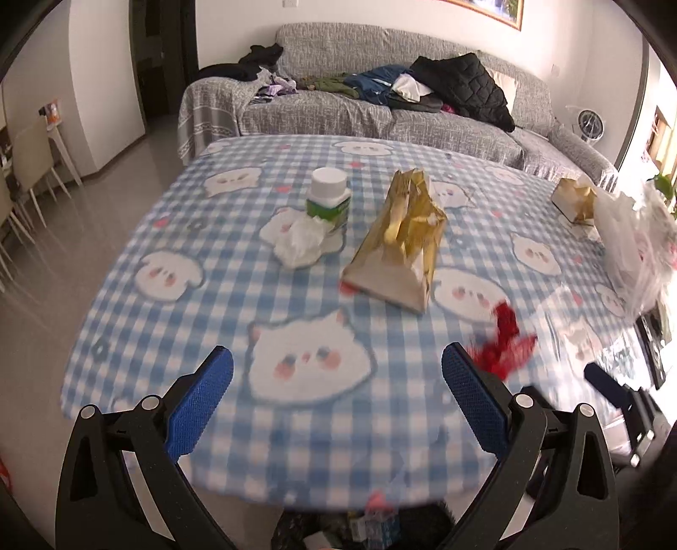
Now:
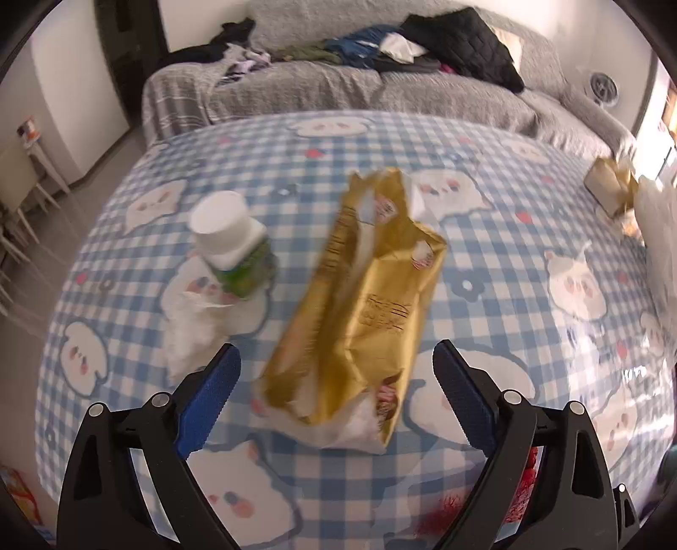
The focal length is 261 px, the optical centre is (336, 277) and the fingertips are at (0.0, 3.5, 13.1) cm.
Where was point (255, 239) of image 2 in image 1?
[346, 195]
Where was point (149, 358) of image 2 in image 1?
[252, 267]
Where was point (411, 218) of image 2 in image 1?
[429, 196]
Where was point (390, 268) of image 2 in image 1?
[416, 224]
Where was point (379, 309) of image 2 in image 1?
[413, 240]
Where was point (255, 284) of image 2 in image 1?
[337, 226]
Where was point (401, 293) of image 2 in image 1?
[424, 234]
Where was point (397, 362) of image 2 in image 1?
[426, 265]
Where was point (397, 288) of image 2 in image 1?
[421, 232]
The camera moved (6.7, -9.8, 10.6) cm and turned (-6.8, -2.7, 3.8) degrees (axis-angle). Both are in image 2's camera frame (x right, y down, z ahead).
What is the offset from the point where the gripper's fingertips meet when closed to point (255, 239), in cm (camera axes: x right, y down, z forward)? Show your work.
Match in image 1: (346, 195)
Lens distortion: small
Without the rotation = (346, 195) rotated by (6.8, 2.7, -3.8) degrees = (352, 158)
Parallax in x = 352 - 255 = 97 px
Pixels from centre = 352 - 336 = 16 px
Depth = (focal length × move right - pixels from centre × move ahead) / parallax = (261 × 6.7 - 16 × 10.6) / 97 = (1748.7 - 169.6) / 97 = 1579.1 / 97 = 16.3 cm
Right of the camera ≈ -5.3 cm
Down from the camera ≈ -2.5 cm
Offset = (right, down, depth) - fingertips = (-5.3, -2.5, 16.3) - (0.0, 3.5, 13.1) = (-5.3, -6.0, 3.2) cm
Would closing now pinch that exact spot? no
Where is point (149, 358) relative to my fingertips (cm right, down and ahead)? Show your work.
Match in image 1: (252, 267)
Lens distortion: too large to triangulate
Depth by eye ≈ 15.5 cm
Right of the camera ≈ -14.3 cm
Down from the camera ≈ 6.2 cm
Offset = (right, down, depth) - fingertips = (-14.3, 6.2, 15.5) - (0.0, 3.5, 13.1) = (-14.3, 2.7, 2.4) cm
Would closing now pinch that exact spot? no
